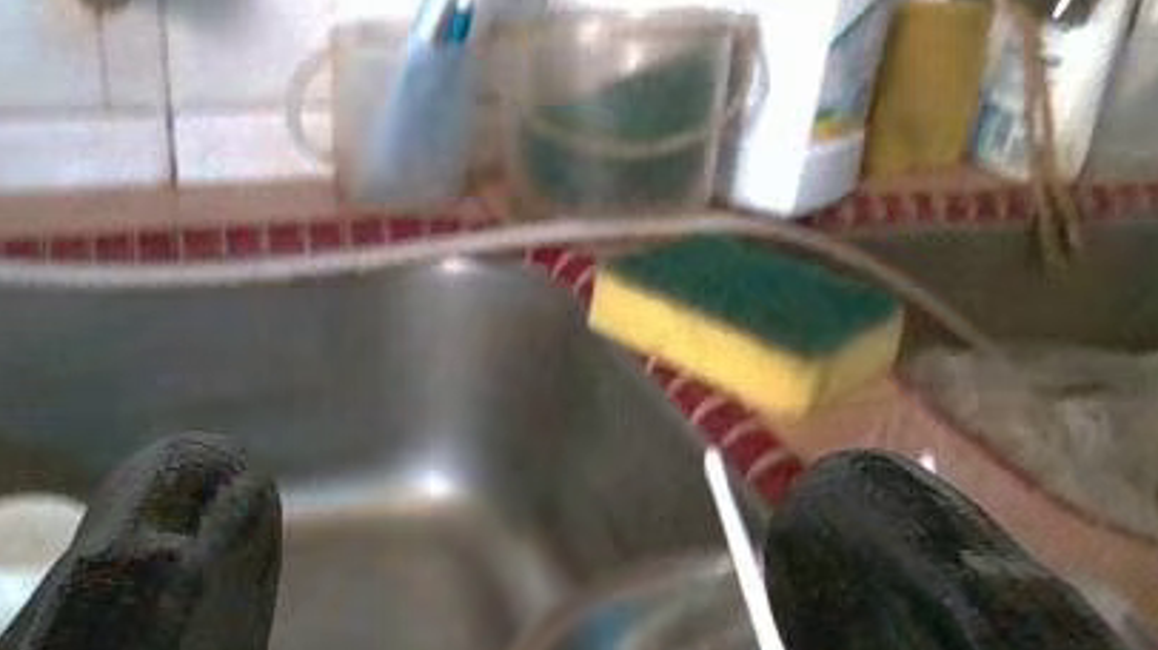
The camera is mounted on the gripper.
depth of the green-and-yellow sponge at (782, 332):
40 cm
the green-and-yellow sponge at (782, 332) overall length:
11 cm
